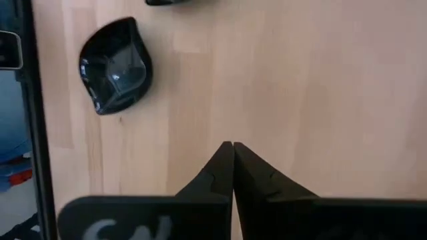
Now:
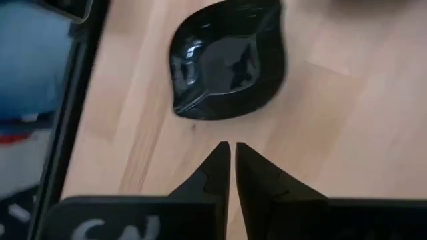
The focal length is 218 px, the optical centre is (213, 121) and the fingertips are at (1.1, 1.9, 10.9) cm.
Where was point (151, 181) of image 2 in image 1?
[107, 171]
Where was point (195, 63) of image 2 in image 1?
[103, 74]
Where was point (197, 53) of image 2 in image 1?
[101, 67]
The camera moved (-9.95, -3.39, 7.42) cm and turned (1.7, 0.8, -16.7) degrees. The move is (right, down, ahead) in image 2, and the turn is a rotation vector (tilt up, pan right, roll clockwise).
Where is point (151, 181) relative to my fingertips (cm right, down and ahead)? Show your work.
Same point in image 1: (107, 171)
Lens distortion: small
Corrected for the turn = (107, 171) rotated by (-1.7, -0.8, 16.7) degrees = (92, 145)
Disparity in x = 92 − 151 = -59 px
Pixels from centre = 92 − 213 = -121 px
Depth = (focal length × move right − pixels from centre × move ahead) / disparity = (218 × (-9.95) − (-121) × 7.42) / (-59) = (-2169.1 − (-897.82)) / (-59) = -1271.28 / (-59) = 21.5 cm
Right of the camera = (x − centre x) × depth / focal length = (151 − 213) × 21.5 / 218 = -6.1 cm
Down from the camera = (y − centre y) × depth / focal length = (181 − 121) × 21.5 / 218 = 5.9 cm
Offset = (right, down, depth) − fingertips = (-6.1, 5.9, 21.5) − (1.1, 1.9, 10.9) = (-7.2, 4.0, 10.6) cm
Would the fingertips close on that exact spot? no
